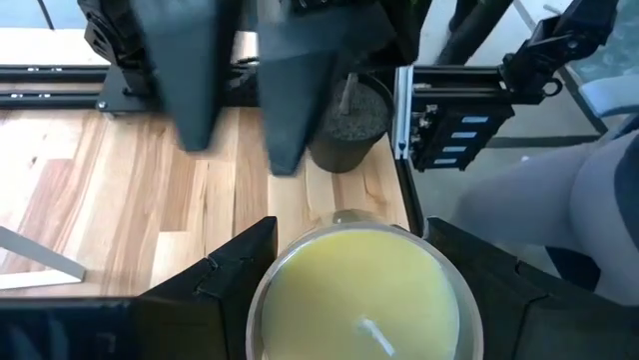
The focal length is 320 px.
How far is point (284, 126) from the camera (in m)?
0.13
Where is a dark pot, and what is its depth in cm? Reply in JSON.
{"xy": [337, 150], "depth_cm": 39.7}
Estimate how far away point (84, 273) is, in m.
0.36
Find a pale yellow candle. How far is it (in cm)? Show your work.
Pixel: (360, 303)
Edges: (267, 295), (453, 295)
Size in pixels = 453 − 267 = 186 px
Real size ≈ 4.1 cm
Distance from the camera = focal length × real size ÷ size in pixels = 320 × 4.1 ÷ 186 = 7.1 cm
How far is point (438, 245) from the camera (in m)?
0.10
